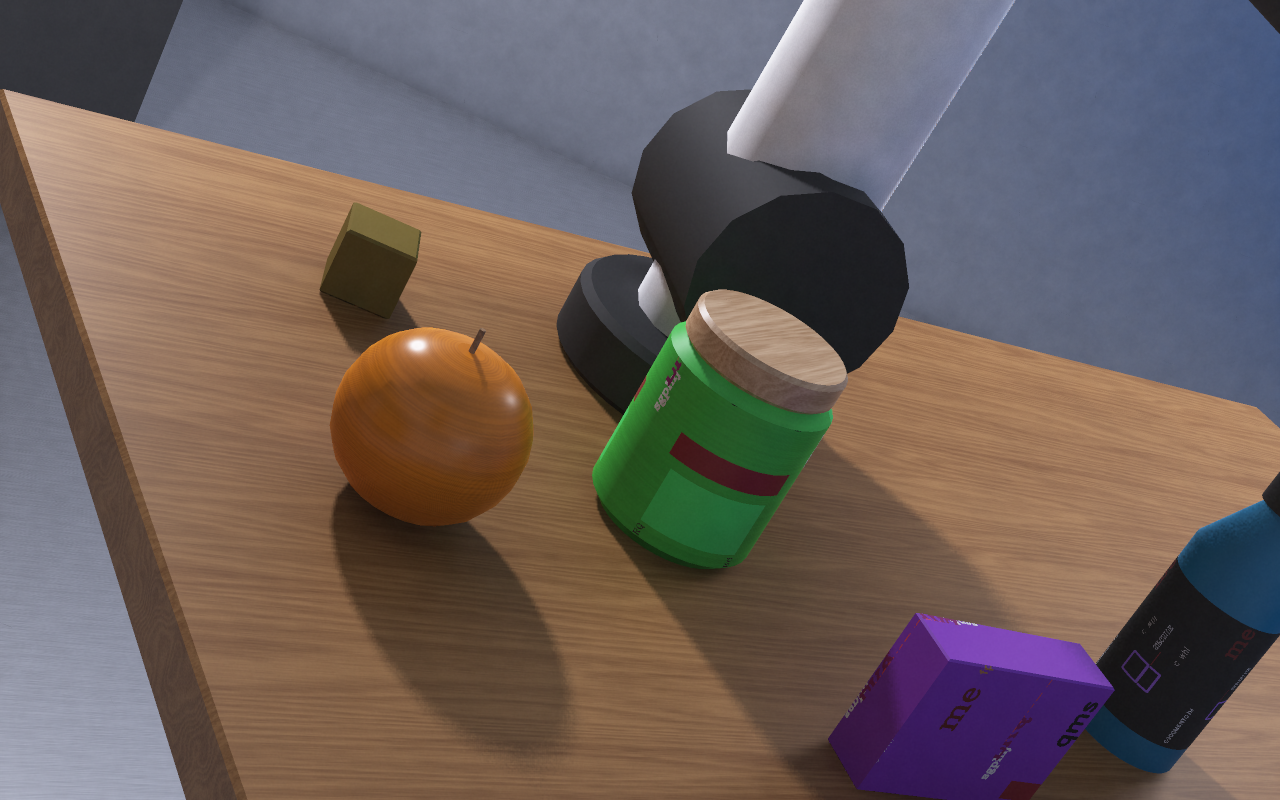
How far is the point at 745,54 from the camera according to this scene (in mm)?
3791

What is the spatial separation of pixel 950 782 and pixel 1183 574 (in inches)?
6.41

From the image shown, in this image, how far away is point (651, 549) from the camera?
749 mm

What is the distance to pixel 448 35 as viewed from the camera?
3729 mm

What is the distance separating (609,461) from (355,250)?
0.498 ft

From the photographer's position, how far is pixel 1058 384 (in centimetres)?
121.3

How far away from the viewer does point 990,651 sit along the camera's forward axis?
0.670m

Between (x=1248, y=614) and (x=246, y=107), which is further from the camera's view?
(x=246, y=107)

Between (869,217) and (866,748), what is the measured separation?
25.3 centimetres

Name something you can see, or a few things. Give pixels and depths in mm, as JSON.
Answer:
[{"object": "cube", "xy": [371, 261], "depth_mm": 799}, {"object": "box", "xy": [968, 712], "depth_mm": 671}]

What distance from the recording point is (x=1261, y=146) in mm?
3971

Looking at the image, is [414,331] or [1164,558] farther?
[1164,558]

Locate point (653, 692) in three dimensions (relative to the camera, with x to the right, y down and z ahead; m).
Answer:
(0.005, 0.109, 0.666)

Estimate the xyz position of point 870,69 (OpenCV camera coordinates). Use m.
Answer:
(0.102, -0.147, 0.793)

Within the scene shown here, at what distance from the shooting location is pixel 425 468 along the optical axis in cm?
64.2

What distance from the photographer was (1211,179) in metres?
4.002

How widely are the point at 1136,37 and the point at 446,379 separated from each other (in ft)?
11.370

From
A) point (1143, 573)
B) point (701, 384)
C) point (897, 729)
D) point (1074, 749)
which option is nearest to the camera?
point (897, 729)
